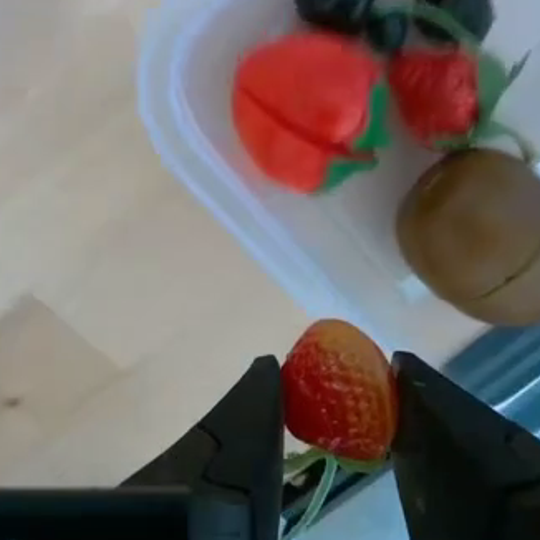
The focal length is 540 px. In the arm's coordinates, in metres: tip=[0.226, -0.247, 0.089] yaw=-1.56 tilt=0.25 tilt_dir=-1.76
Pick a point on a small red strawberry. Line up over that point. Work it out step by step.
Small red strawberry: pixel (337, 388)
Going straight down, the gripper lands at: (233, 237)
Gap right in the image ≈ -0.004 m
Gap up in the image ≈ 0.009 m (measured in the arm's xy plane; from this camera angle, the point appears below the landing spot)
Image right, in the arm's axes = (cos(yaw), sin(yaw)) = (cos(-1.56), sin(-1.56)) = (0.011, -1.000)
Image up, in the arm's axes = (-sin(yaw), cos(yaw)) = (1.000, 0.011)
Move = gap right · image right + gap up · image up = -0.004 · (0.011, -1.000) + 0.009 · (1.000, 0.011) = (0.009, 0.004) m
New position = tip + move = (0.226, -0.247) + (0.009, 0.004) = (0.235, -0.243) m
Distance to move = √(0.009² + 0.004²) = 0.010 m
Already lined up (within 0.02 m)? 0.010 < 0.02, so yes
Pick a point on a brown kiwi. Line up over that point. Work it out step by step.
Brown kiwi: pixel (491, 232)
Going straight down, the gripper lands at: (233, 237)
Gap right in the image ≈ 0.072 m
Gap up in the image ≈ 0.010 m
Image right, in the arm's axes = (cos(yaw), sin(yaw)) = (cos(-1.56), sin(-1.56)) = (0.011, -1.000)
Image up, in the arm's axes = (-sin(yaw), cos(yaw)) = (1.000, 0.011)
Move = gap right · image right + gap up · image up = 0.072 · (0.011, -1.000) + 0.010 · (1.000, 0.011) = (0.011, -0.072) m
New position = tip + move = (0.226, -0.247) + (0.011, -0.072) = (0.237, -0.319) m
Distance to move = √(0.011² + (-0.072)²) = 0.073 m
Already lined up (within 0.02 m)? 0.073 ≥ 0.02, so no
